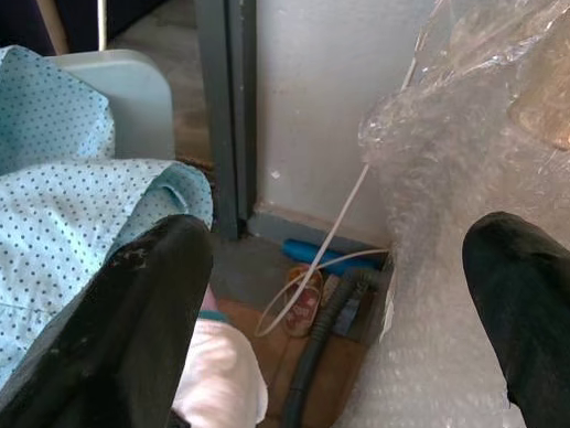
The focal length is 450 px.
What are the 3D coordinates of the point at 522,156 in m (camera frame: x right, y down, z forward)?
(0.068, -0.017, 0.123)

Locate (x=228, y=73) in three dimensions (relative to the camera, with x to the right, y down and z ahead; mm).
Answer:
(-95, -240, 772)

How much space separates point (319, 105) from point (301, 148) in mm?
101

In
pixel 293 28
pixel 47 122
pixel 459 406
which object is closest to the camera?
pixel 459 406

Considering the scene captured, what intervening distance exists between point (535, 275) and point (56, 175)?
0.919 ft

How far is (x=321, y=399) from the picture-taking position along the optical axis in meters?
0.850

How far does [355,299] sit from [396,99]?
79.7cm

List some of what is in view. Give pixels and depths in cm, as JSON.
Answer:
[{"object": "hose", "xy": [298, 392], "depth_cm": 84.3}]

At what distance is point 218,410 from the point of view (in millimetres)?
245

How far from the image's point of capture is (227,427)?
242 millimetres

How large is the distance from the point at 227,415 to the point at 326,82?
0.617m

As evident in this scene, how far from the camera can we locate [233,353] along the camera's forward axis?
26.5 centimetres

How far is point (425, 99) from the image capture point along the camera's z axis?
143 mm

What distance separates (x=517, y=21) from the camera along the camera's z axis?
0.382 ft

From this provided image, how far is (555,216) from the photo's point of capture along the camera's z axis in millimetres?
124

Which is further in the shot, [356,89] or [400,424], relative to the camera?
[356,89]

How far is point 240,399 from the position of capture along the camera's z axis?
25.6 cm

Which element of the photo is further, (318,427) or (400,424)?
(318,427)
